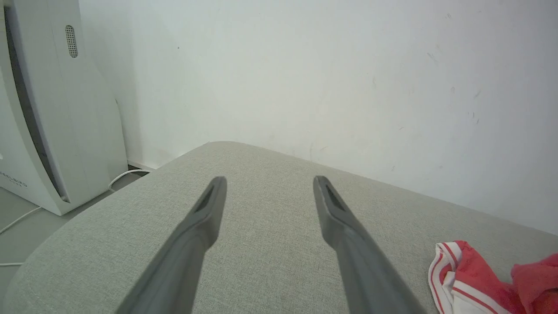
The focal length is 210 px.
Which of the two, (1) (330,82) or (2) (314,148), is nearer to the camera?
(1) (330,82)

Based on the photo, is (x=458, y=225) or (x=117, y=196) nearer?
(x=117, y=196)

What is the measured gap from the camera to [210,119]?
802 millimetres

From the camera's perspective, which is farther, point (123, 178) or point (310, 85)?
point (123, 178)

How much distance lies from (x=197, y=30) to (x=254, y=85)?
259mm

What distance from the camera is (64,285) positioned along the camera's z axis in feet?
0.70

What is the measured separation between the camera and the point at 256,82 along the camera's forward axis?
69.6cm

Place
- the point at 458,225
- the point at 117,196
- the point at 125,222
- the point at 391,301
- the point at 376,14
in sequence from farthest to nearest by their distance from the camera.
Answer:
the point at 376,14 > the point at 458,225 > the point at 117,196 > the point at 125,222 > the point at 391,301

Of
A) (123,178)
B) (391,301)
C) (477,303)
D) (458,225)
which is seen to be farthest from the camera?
(123,178)

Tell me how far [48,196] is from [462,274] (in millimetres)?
1095

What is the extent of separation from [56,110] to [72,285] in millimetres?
716

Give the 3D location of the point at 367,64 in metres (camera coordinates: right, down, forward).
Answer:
(0.247, -0.288, 0.588)

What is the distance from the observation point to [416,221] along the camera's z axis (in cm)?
37.4

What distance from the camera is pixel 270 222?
31.5cm

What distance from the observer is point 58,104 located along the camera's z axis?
0.64m

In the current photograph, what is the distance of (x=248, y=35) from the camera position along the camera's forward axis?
2.124ft

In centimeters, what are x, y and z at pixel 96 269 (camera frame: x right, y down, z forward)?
(-20.4, 11.5, 22.9)

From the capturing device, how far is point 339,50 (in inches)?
23.38

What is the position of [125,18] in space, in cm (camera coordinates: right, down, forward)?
(-55.3, -53.9, 73.5)

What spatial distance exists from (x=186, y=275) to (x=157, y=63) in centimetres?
92.4

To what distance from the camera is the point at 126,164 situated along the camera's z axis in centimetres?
99.2

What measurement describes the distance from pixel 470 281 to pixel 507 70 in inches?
22.99

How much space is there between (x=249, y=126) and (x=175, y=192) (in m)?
0.46
